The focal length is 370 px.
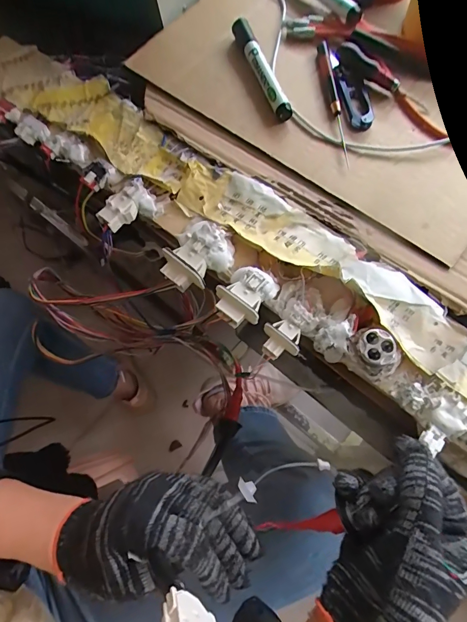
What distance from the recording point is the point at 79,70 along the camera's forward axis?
0.427 m

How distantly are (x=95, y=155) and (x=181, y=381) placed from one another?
77.9 cm

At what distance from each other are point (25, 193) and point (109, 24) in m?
0.896

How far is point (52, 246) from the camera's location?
150.9cm

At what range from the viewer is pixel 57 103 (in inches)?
15.59

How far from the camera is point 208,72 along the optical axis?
391 millimetres

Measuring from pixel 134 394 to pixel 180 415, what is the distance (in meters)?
0.149

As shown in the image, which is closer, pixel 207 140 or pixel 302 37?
pixel 207 140

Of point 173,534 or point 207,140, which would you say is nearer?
point 173,534

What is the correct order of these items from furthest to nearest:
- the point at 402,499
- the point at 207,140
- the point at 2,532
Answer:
the point at 207,140, the point at 2,532, the point at 402,499

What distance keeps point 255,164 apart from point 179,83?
0.439 ft

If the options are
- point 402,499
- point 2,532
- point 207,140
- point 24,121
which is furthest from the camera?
point 24,121

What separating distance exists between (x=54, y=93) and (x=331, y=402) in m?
0.472

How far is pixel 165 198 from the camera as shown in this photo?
0.347 meters

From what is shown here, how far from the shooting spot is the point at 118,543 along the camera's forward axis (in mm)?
243

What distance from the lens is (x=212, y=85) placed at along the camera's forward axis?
15.10 inches

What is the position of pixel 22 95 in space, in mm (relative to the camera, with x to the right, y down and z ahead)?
(-242, -247, 425)

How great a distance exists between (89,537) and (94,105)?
0.404 m

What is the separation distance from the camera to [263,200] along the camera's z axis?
0.329m

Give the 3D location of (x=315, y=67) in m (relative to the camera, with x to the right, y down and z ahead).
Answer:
(0.089, -0.263, 0.400)

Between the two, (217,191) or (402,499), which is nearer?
(402,499)

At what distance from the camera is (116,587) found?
243mm

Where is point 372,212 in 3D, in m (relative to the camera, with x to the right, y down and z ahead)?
(0.125, -0.089, 0.332)
